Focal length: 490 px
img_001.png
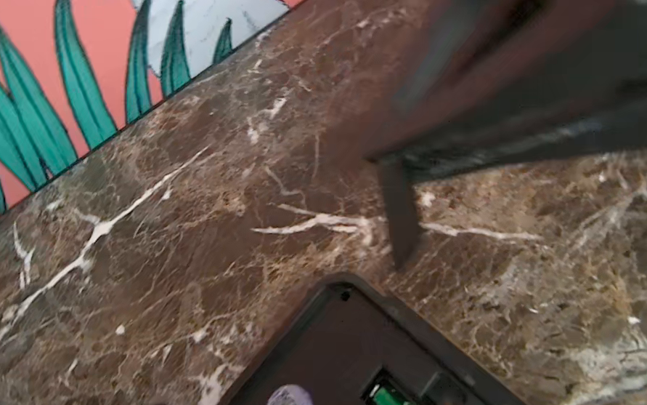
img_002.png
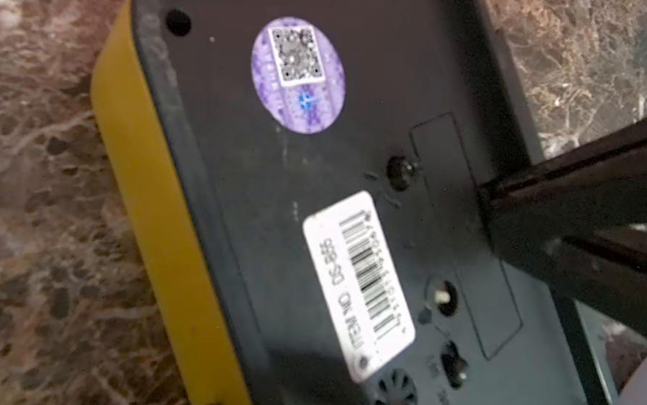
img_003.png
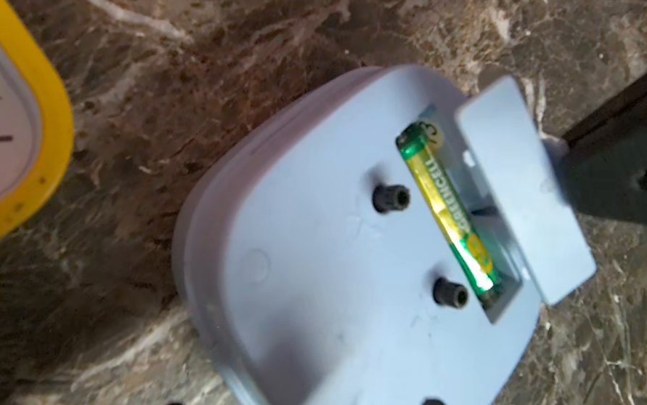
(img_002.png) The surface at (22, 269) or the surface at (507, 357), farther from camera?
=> the surface at (507, 357)
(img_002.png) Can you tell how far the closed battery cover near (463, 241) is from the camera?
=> 12.4 centimetres
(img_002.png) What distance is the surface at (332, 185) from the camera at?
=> 10.2 centimetres
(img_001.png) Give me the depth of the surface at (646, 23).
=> 8.5 centimetres
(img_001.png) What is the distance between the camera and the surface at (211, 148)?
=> 37.5 centimetres
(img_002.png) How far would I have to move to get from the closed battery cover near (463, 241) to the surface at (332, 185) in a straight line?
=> 4.1 centimetres
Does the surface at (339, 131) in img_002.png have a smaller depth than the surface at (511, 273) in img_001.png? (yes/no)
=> yes
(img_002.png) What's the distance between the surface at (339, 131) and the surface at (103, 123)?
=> 5.1 centimetres
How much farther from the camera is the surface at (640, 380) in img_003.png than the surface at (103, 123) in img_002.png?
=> 14.9 centimetres
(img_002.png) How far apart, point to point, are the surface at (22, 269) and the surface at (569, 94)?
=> 23.3 centimetres
